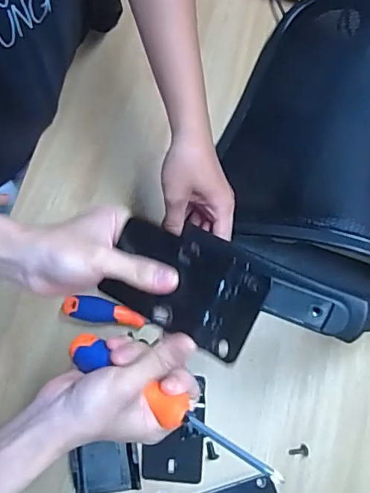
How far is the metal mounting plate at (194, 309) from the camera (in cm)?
37.2
